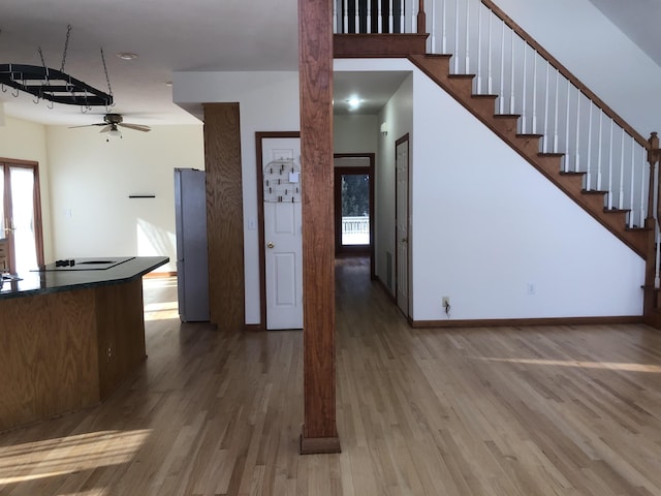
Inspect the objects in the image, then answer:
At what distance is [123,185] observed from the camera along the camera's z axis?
9.10 metres

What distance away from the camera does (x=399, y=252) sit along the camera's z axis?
21.1 ft

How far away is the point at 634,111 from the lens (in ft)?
20.4

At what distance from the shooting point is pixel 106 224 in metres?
9.15

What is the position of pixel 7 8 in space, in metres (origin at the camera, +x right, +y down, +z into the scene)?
(-2.08, -1.54, 3.39)

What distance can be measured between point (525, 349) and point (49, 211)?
8.04 metres

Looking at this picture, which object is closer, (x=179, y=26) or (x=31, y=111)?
(x=179, y=26)

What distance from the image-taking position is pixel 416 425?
316cm

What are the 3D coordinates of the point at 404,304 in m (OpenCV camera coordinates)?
(0.85, 0.65, 6.05)

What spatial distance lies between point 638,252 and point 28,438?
555 cm

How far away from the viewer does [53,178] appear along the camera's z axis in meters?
9.04

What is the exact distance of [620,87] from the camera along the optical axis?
6262mm

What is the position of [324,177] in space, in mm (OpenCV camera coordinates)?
(-29, -366, 2734)

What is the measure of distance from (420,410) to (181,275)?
3.51 metres

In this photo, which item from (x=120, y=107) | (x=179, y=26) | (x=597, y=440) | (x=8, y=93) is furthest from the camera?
(x=120, y=107)

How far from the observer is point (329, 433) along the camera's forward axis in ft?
9.41

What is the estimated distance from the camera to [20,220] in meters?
8.49

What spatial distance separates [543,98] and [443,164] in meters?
1.80

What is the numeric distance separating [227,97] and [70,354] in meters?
2.98

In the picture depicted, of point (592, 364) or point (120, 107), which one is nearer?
point (592, 364)

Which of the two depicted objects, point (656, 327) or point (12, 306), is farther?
point (656, 327)

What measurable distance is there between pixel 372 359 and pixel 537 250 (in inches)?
85.6

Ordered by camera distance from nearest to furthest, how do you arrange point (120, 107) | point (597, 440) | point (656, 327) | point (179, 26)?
point (597, 440)
point (179, 26)
point (656, 327)
point (120, 107)
